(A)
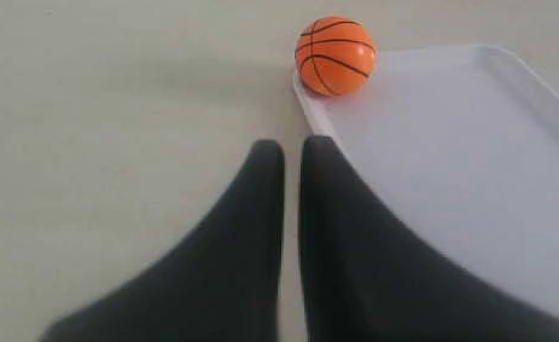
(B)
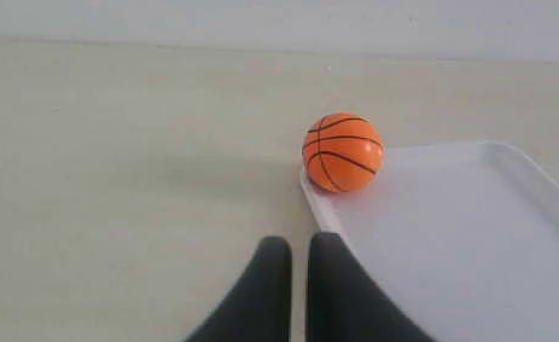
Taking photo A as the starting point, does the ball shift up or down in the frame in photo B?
down

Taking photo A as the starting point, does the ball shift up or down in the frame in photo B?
down

